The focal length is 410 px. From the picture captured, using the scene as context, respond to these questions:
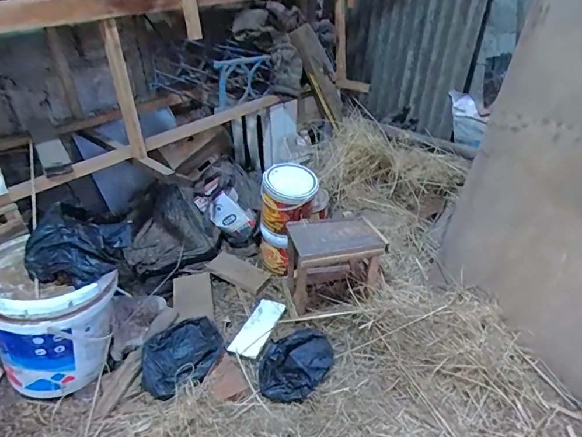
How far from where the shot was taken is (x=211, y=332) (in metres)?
1.202

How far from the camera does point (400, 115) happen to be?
2434 mm

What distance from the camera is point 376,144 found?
1.771m

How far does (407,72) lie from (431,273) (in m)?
1.447

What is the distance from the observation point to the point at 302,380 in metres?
1.100

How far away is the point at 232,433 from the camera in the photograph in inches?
39.16

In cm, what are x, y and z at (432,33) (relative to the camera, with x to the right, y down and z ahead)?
(73.0, -95.5, 213.3)

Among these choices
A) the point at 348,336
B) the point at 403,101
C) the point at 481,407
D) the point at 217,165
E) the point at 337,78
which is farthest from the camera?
the point at 403,101

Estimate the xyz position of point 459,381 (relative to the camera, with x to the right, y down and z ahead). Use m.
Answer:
(0.449, 0.433, 1.098)

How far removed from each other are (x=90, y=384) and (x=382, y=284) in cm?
86.8

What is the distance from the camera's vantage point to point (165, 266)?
4.833 ft

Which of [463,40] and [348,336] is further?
[463,40]

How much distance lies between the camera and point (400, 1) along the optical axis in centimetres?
226.1

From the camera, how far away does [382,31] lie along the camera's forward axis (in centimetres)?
240.1

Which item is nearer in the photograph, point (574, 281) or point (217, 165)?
point (574, 281)

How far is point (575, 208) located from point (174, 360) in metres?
1.166

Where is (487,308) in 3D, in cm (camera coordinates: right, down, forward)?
(55.2, 25.4, 116.0)

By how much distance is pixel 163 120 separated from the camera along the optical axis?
190.0 cm

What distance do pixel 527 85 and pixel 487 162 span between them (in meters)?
0.236

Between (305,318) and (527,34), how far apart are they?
1.047m

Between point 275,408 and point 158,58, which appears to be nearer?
point 275,408

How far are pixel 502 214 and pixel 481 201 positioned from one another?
6.8 cm

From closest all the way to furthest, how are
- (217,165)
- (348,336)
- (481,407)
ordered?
(481,407), (348,336), (217,165)
